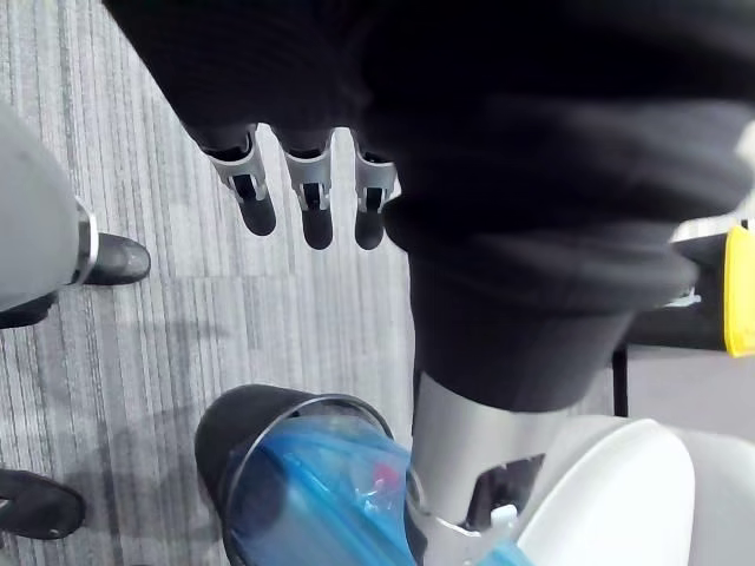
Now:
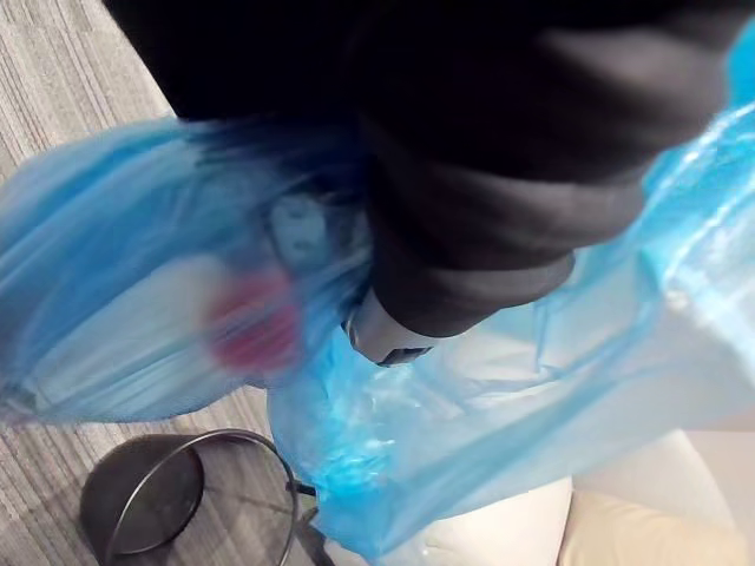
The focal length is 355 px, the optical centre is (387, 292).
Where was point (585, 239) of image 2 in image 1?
on the gripper
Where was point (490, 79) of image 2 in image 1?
on the gripper
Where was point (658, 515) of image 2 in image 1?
out of view
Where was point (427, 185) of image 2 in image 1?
on the gripper
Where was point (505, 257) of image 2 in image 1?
on the gripper
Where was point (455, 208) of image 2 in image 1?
on the gripper
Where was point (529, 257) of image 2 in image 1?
on the gripper
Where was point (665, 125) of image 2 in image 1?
on the gripper
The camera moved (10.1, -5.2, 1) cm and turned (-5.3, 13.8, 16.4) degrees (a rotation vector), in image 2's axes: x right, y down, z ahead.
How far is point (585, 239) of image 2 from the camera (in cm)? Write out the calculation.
Same point in image 1: it moves with the camera, so can't triangulate
Estimated depth ≈ 6.1 cm
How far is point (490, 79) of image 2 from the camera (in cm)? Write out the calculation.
Same point in image 1: it moves with the camera, so can't triangulate
Estimated depth ≈ 4.7 cm
